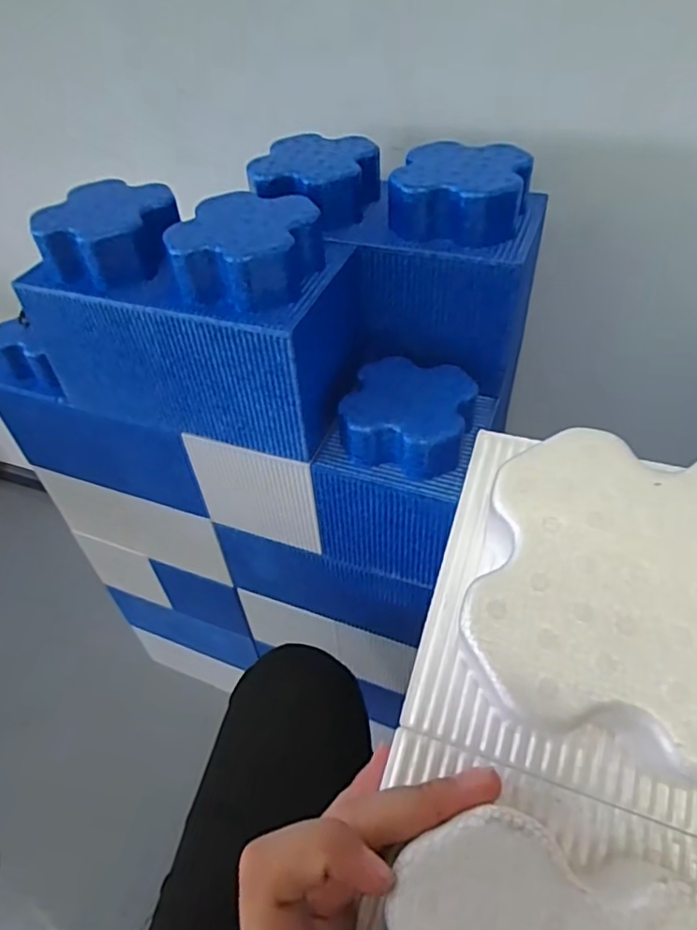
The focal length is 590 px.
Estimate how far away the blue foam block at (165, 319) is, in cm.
59.3
